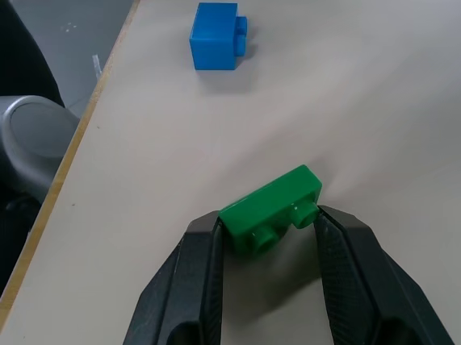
[request] What's the biggest dimension of the green block? Use centimetres. Number only.
[reply] 3.1
[request] Compute the depth of the green block in camera coordinates. Use centimetres. Number only.
[reply] 8.9
